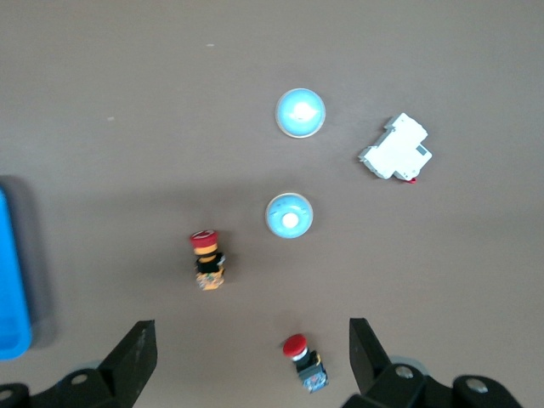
Question: Would moving the red push button @ (301,362) rightward in the camera view bring it horizontally closer to the white breaker?
A. yes
B. no
Answer: A

Question: After trading the spots of the white breaker and the red push button @ (301,362), which way would the white breaker have moved in the picture, left or right?
A. right
B. left
Answer: B

Question: Counting pixel rows from the top of the image, which of the red push button @ (301,362) or the red-capped switch has the higher row index?
A. the red push button
B. the red-capped switch
Answer: A

